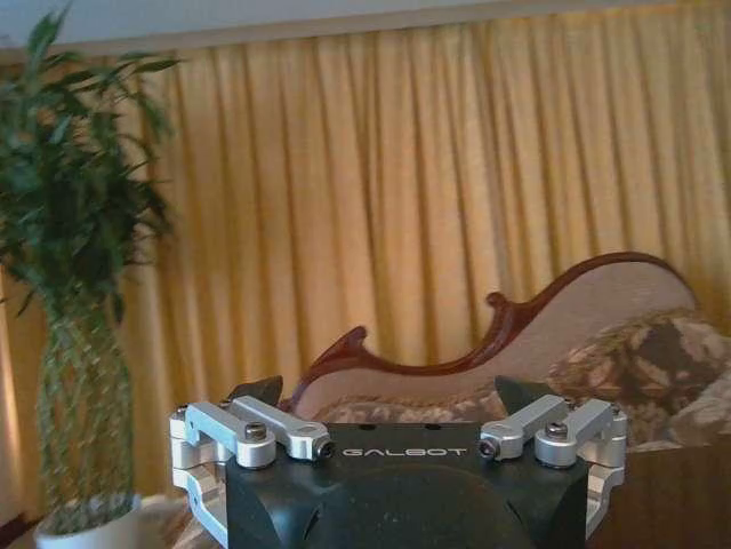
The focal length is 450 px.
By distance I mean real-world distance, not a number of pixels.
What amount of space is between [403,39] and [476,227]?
3.430ft

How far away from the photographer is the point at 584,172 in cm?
235.8

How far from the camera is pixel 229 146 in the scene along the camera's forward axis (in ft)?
7.533

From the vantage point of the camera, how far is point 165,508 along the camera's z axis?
89.17 inches

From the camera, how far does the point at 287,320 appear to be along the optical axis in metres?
2.310

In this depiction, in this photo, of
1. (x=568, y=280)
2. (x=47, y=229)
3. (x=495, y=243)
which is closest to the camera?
(x=47, y=229)

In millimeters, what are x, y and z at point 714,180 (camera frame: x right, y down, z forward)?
(1810, -521, 2332)

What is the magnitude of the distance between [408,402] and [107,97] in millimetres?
1707

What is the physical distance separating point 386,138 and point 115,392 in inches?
66.20

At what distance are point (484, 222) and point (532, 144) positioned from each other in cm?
49.4

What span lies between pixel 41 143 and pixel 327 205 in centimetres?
120.5

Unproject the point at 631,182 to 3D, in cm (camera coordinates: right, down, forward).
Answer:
(138.5, -51.3, 235.2)

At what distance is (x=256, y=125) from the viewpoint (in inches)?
90.63

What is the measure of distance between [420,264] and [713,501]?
1864mm

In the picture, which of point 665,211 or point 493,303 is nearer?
point 493,303

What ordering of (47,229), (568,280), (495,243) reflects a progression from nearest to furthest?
1. (47,229)
2. (568,280)
3. (495,243)

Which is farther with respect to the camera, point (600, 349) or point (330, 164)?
point (330, 164)

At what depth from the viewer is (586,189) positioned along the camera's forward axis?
2.358 metres

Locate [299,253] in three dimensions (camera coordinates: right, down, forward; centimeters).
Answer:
(-34.7, -13.7, 231.1)

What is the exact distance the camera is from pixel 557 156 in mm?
2357

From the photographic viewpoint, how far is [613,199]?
235.7 cm

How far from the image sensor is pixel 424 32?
232.9cm

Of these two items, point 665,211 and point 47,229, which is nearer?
point 47,229
